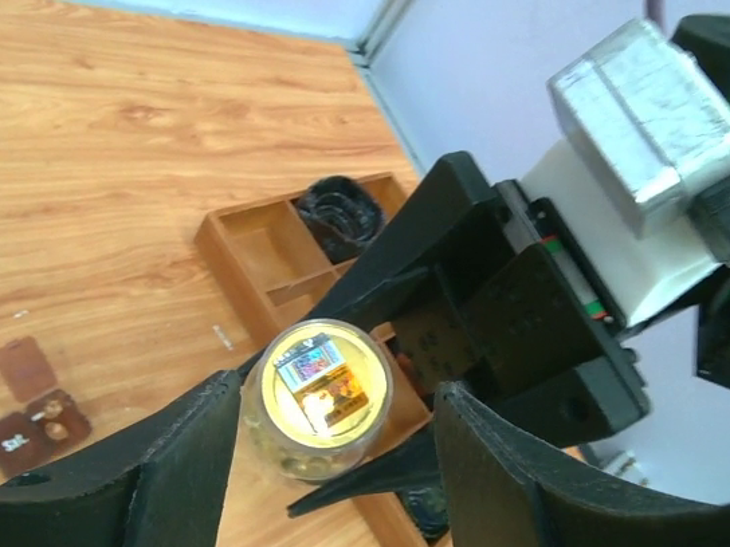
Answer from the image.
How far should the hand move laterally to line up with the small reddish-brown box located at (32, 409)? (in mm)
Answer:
204 millimetres to the left
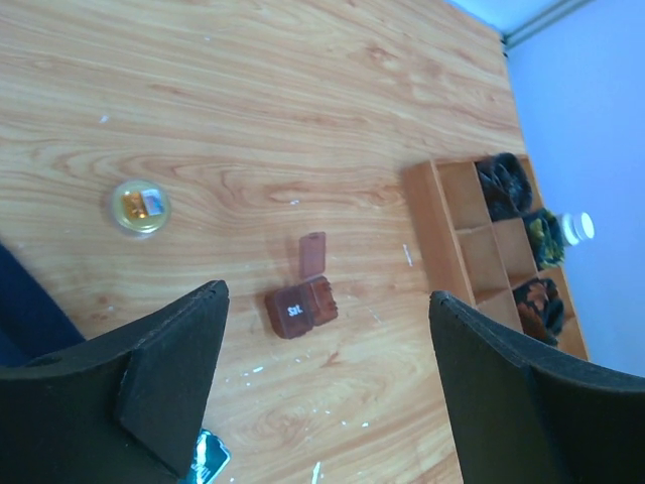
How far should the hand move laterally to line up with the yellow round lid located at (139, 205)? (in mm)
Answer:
132 millimetres to the left
